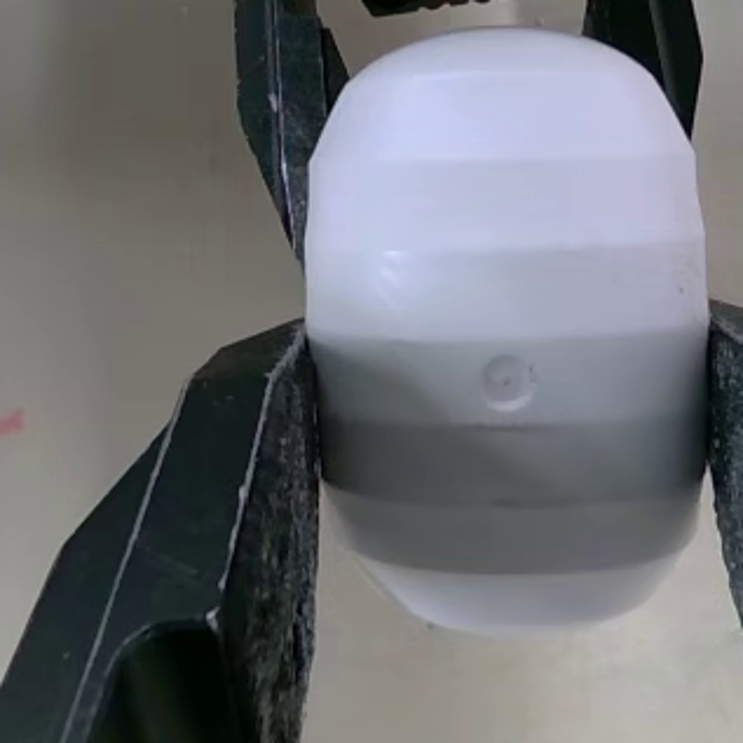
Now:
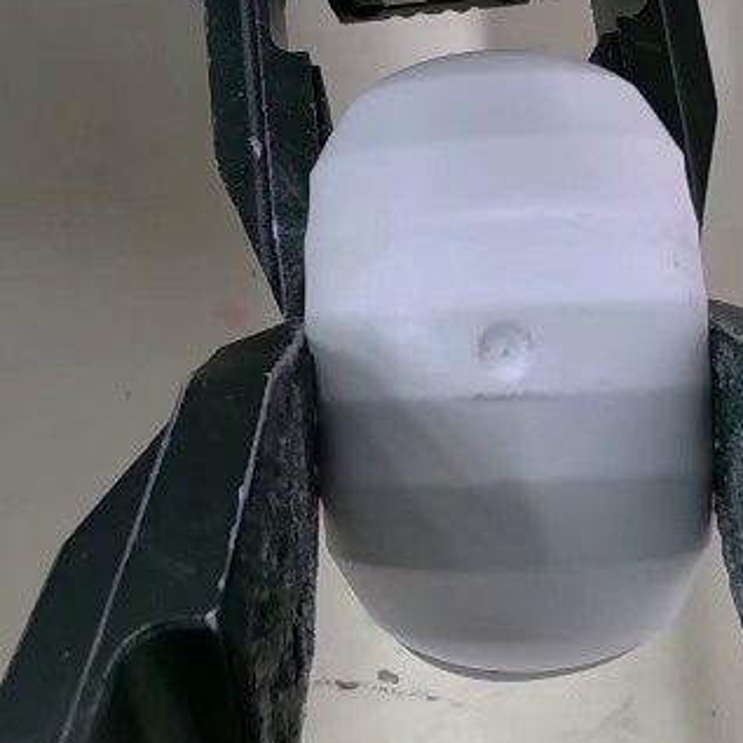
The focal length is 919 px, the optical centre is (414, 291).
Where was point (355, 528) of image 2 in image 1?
on the gripper
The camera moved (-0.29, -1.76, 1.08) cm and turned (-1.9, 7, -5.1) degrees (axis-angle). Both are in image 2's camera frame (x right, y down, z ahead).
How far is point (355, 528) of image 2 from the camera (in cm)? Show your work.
Same point in image 1: it moves with the camera, so can't triangulate
Depth by eye ≈ 9.1 cm
